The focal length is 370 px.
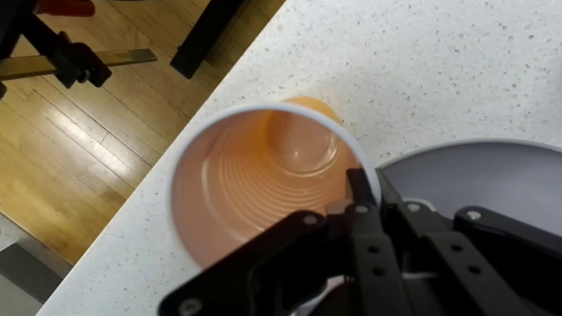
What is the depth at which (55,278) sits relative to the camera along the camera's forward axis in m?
1.51

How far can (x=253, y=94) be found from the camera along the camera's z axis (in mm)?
258

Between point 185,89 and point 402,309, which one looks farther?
point 185,89

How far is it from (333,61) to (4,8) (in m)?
0.24

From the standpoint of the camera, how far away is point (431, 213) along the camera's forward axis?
0.12 meters

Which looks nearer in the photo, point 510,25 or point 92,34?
point 510,25

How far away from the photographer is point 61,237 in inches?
57.62

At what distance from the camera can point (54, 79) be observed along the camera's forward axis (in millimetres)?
1243

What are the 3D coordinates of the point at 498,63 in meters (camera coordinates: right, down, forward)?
(0.137, -0.059, 0.224)

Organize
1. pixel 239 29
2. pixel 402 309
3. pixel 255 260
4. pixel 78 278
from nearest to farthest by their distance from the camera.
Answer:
pixel 402 309 < pixel 255 260 < pixel 78 278 < pixel 239 29

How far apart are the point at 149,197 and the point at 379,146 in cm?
18.5

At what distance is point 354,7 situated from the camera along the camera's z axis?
228 mm

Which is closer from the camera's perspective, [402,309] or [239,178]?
[402,309]

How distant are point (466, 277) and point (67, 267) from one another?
172.6 centimetres

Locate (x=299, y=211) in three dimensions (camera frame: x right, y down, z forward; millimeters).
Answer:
(6, 18, 124)

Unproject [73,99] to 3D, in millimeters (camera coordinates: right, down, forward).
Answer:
(-689, -197, 1255)

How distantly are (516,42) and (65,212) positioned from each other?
61.30 inches

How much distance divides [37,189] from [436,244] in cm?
161.0

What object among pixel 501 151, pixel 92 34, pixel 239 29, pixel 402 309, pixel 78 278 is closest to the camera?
pixel 402 309

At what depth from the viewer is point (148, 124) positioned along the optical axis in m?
1.24

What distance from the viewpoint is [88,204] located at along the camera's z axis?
54.80 inches

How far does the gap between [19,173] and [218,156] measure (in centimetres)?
149.6

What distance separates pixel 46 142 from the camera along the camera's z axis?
1.33 metres
